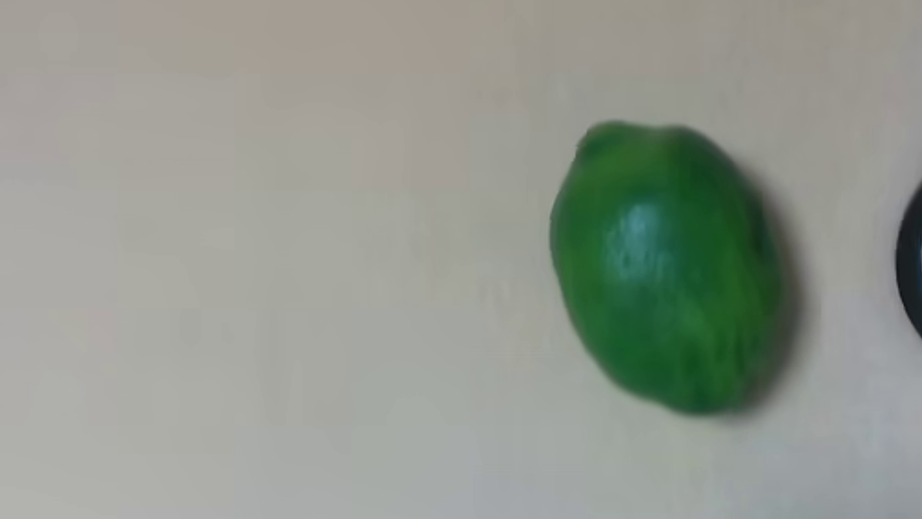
Find a lime. Give the pixel, then the depth in centimetres.
Answer: (669, 265), 27.2 cm
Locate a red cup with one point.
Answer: I can't see the red cup here.
